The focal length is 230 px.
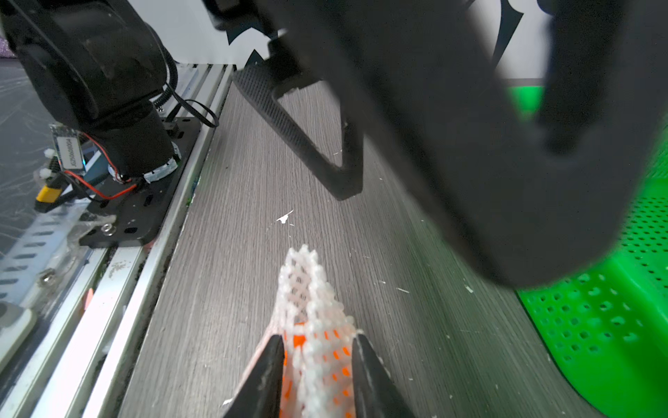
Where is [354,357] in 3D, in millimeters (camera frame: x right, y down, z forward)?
(12, 49, 84)

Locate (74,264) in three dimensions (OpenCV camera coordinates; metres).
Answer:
(-0.209, 0.042, 0.197)

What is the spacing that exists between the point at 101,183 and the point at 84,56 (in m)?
0.127

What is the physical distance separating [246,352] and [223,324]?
0.028 meters

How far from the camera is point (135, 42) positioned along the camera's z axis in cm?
18.9

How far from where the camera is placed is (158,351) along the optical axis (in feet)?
0.542

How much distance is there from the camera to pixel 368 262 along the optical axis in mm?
212

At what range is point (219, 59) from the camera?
49.3cm

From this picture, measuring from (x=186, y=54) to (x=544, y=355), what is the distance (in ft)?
2.235

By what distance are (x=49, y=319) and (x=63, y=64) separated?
0.566 ft

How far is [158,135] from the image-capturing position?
24.2 cm

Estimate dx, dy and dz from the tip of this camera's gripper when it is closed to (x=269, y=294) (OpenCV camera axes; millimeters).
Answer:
(-44, 13, 96)

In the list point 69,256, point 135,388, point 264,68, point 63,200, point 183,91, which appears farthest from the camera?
point 183,91

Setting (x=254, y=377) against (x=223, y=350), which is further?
(x=223, y=350)

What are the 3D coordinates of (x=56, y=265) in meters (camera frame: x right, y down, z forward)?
(-0.221, 0.042, 0.194)

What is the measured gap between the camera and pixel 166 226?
230 mm

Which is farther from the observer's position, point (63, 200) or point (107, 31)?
point (63, 200)

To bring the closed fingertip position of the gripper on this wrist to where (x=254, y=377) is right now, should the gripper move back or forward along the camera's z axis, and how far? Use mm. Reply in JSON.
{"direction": "back", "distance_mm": 27}

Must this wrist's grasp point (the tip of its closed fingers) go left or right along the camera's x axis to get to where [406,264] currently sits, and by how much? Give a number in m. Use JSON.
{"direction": "right", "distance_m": 0.076}

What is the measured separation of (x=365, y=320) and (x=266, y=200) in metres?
0.152

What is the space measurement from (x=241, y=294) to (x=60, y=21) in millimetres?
218

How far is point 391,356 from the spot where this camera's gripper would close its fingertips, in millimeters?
97

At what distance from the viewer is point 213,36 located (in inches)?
18.32

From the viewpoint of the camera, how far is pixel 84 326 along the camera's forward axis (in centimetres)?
17.2

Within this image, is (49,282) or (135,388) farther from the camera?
(49,282)

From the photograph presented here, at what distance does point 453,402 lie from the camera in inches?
5.92

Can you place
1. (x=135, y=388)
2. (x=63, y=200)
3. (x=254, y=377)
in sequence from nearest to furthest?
(x=254, y=377), (x=135, y=388), (x=63, y=200)
